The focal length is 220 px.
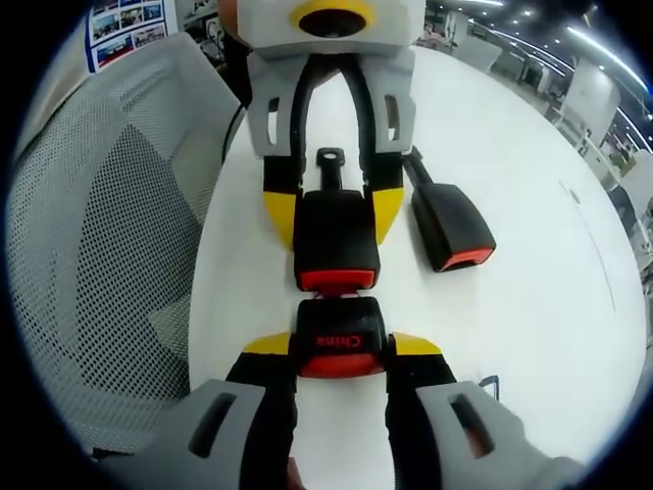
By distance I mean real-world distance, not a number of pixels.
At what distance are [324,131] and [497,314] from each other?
0.916 feet

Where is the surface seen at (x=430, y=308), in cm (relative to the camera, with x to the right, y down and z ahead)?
(7.2, 4.7, 14.6)

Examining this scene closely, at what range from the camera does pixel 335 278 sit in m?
0.13

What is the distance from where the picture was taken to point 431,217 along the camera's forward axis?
0.15m

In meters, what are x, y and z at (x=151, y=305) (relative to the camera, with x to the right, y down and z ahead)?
(-0.153, 0.051, 0.129)

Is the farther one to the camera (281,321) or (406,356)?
(281,321)

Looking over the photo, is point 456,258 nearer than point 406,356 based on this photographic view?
No

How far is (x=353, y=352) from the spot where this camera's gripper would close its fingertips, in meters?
0.02

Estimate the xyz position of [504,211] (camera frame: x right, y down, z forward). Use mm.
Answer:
(204, -40, 196)

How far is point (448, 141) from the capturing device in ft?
0.82

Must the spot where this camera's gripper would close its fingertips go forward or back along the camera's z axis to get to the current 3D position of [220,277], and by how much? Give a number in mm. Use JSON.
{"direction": "forward", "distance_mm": 30}

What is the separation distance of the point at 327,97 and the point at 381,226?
0.30m

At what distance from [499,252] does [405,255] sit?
0.364 ft

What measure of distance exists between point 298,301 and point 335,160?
138 millimetres

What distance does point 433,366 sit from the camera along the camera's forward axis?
2.85 inches

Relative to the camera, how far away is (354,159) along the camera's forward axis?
0.722 ft

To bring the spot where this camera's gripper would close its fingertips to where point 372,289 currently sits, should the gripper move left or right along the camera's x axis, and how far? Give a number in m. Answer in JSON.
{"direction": "right", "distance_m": 0.025}

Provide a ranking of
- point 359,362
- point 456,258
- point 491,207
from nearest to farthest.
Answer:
point 359,362, point 456,258, point 491,207

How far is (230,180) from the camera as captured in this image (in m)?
0.21

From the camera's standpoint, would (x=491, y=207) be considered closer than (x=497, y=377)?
No

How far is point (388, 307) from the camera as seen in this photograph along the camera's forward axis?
0.15 m

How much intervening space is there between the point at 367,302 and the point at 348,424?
0.276ft

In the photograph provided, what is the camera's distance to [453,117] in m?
0.29

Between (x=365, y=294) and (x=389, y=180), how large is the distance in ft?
0.26

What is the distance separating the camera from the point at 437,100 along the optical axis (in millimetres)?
319

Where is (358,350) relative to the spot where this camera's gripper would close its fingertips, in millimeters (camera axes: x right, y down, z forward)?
(10, -6, -20)

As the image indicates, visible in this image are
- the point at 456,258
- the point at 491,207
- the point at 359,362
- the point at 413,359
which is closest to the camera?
the point at 413,359
